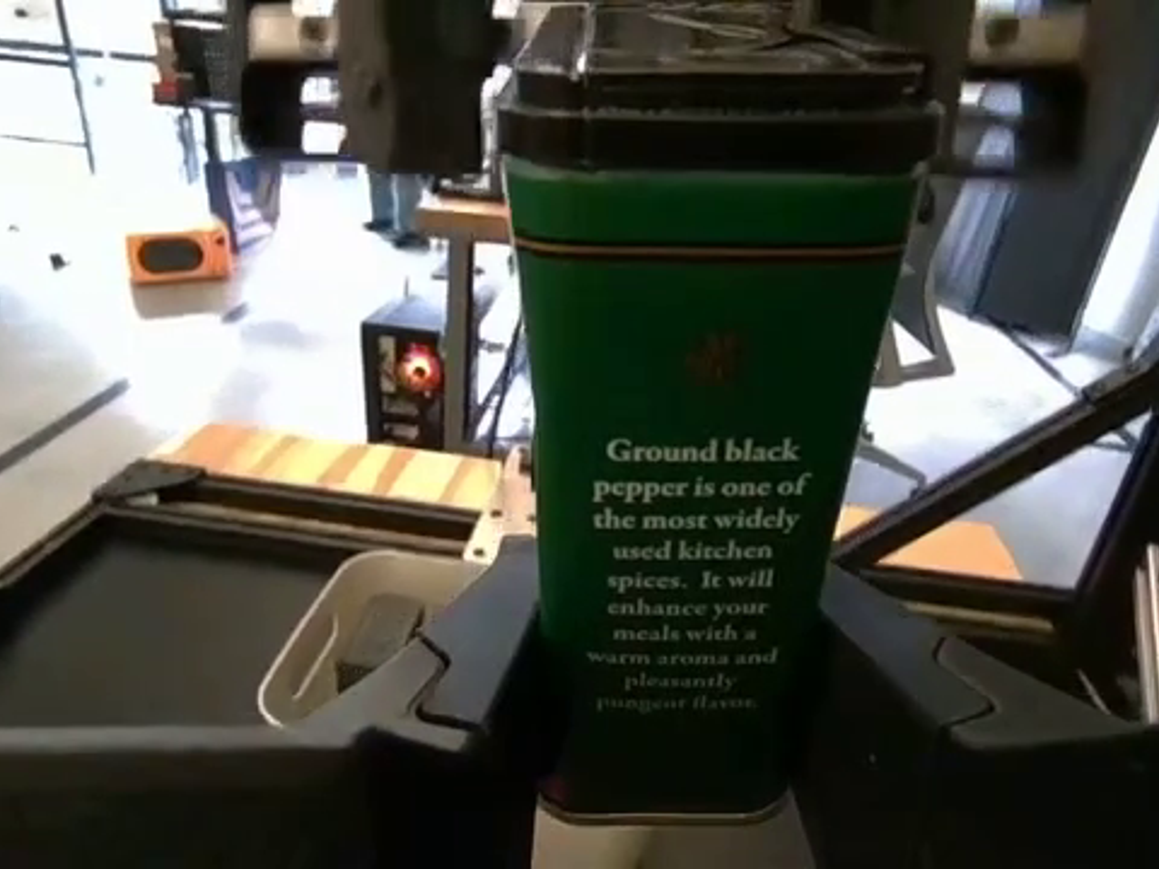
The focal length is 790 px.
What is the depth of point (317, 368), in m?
3.04
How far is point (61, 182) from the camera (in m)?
3.91
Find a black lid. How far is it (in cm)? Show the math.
Position in the image: (670, 85)
Edges: (513, 82), (923, 90)
Size in the image = √((923 − 513)² + (90 − 82)²) = 410 px
Real size ≈ 2.9 cm
Depth = focal length × real size ÷ size in the image = 790 × 2.9 ÷ 410 = 5.6 cm
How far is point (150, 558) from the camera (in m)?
0.57
